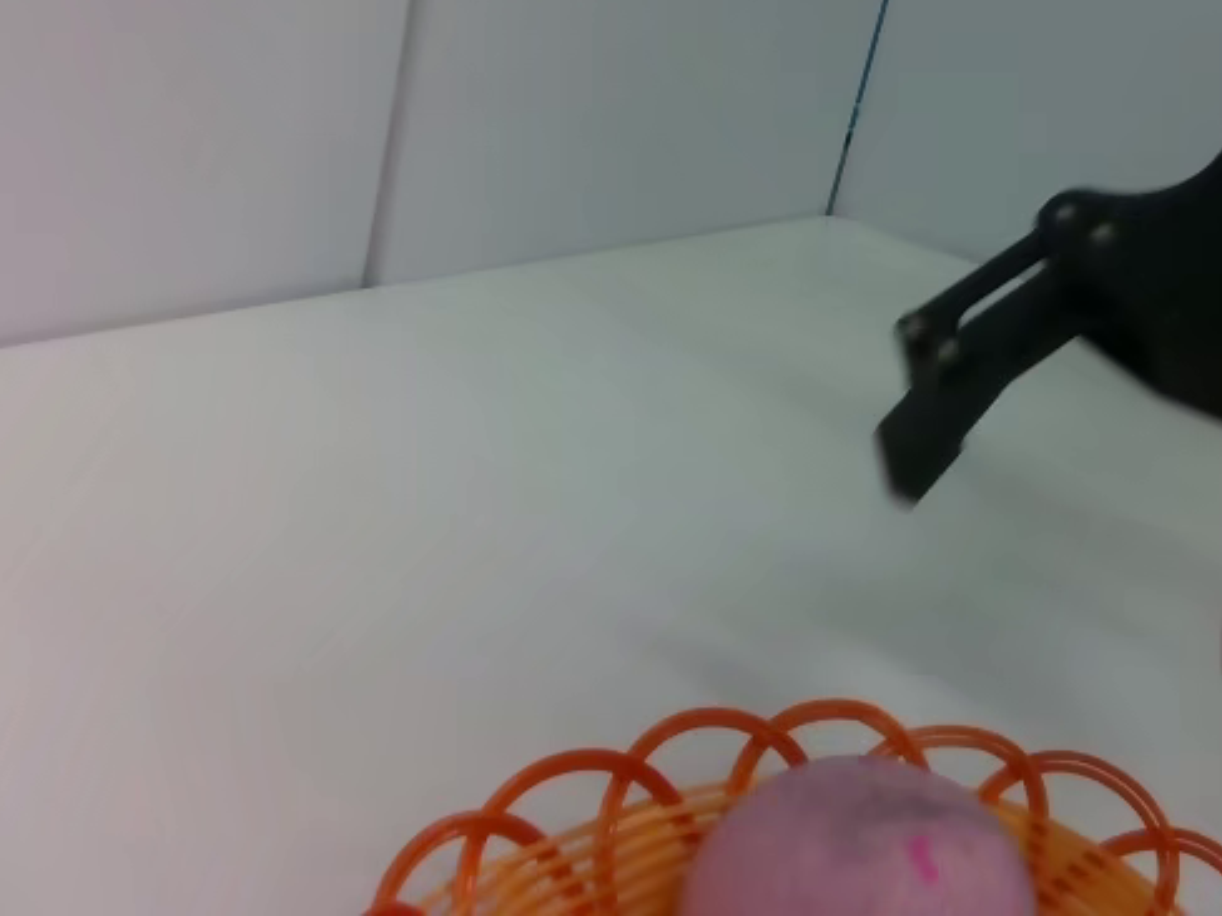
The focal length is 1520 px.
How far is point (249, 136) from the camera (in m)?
0.517
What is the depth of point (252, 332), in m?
0.529
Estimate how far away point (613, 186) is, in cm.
69.9
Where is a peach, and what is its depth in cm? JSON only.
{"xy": [851, 846], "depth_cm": 25.1}
